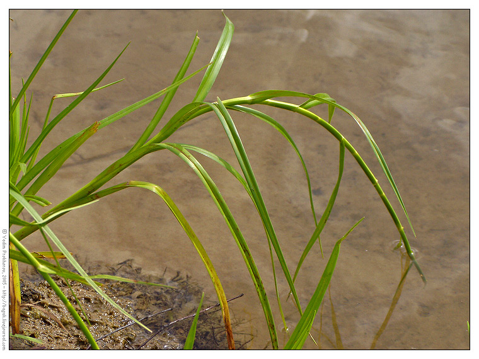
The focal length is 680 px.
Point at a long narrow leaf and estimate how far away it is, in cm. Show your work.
Pixel: (254, 189)
Opposite edges: (219, 98), (300, 312)
Size in the image = √((300 - 219)² + (312 - 98)²) = 229 px
Actual size ≈ 29.5 cm
Distance from the camera = focal length · actual size / size in the image = 680 · 29.5 / 229 = 87.6 cm
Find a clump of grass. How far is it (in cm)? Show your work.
Pixel: (157, 143)
Opposite edges: (12, 171), (403, 203)
Size in the image = √((403 - 12)² + (203 - 171)²) = 392 px
Actual size ≈ 57.8 cm
Distance from the camera = focal length · actual size / size in the image = 680 · 57.8 / 392 = 100.3 cm
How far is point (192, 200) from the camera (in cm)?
149.0
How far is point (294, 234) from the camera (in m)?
1.430
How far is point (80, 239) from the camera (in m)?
1.356
